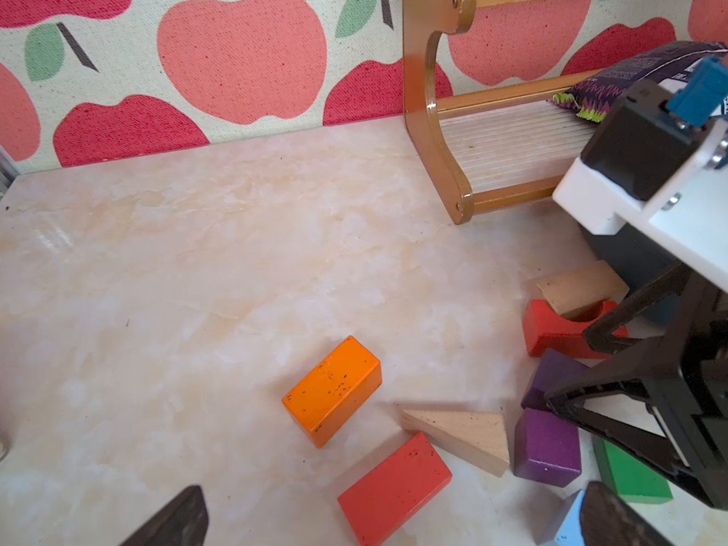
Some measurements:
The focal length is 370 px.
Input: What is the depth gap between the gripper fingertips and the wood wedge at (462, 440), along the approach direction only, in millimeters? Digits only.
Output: 87
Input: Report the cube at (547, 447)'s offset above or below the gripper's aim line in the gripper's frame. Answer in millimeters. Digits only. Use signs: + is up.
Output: -74
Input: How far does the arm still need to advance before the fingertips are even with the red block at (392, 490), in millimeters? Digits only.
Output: 73
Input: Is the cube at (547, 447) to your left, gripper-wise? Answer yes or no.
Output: no
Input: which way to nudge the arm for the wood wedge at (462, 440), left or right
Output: right
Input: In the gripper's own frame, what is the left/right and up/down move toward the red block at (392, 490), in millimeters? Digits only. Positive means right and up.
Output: (2, -97)
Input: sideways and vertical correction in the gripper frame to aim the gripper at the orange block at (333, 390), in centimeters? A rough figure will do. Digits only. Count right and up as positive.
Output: (-3, -7)
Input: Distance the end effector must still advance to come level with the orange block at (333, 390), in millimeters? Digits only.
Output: 114
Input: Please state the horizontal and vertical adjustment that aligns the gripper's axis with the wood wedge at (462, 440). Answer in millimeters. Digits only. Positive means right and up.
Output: (41, -76)
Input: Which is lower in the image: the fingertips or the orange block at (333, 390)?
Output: the fingertips
